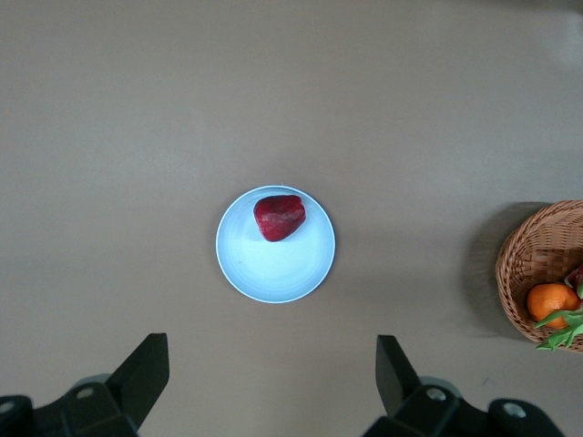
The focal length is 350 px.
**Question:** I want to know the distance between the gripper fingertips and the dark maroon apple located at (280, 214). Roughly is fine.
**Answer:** 38 cm.

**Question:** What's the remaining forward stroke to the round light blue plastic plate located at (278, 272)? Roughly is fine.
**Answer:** 44 cm.

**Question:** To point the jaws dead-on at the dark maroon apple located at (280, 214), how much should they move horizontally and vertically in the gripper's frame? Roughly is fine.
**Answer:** Left by 1 cm, then up by 4 cm.

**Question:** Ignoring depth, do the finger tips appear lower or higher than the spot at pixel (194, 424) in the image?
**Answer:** Higher.

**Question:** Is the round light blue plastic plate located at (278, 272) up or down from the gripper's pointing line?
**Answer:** Down.

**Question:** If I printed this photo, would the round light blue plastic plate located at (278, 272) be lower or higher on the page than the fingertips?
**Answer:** Higher.

